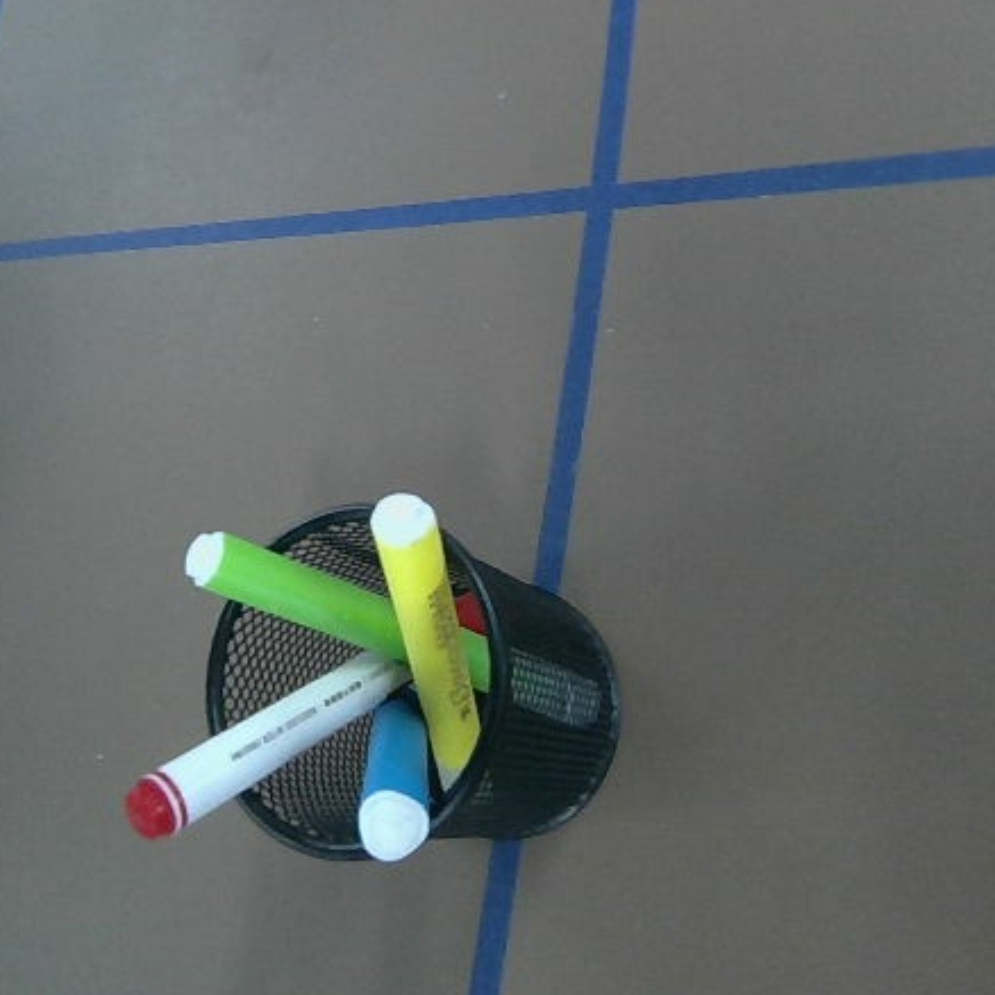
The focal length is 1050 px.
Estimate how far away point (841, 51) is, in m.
0.380
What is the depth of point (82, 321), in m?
0.497
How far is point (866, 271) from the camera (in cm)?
34.6
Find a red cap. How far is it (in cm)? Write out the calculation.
Position in the image: (148, 805)
Edges: (137, 783), (162, 834)
Apparent size = √((162 - 137)² + (834 - 783)²) = 57 px
Physical size ≈ 1.1 cm
Depth = focal length × physical size / apparent size = 1050 × 1.1 / 57 = 20.3 cm
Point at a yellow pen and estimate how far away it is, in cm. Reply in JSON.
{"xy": [407, 528], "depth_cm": 23.3}
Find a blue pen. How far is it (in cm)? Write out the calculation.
Position in the image: (396, 778)
Edges: (364, 779), (425, 779)
Apparent size = 425 - 364 = 61 px
Physical size ≈ 1.4 cm
Depth = focal length × physical size / apparent size = 1050 × 1.4 / 61 = 24.1 cm
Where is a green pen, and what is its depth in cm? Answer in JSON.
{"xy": [230, 566], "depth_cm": 24.7}
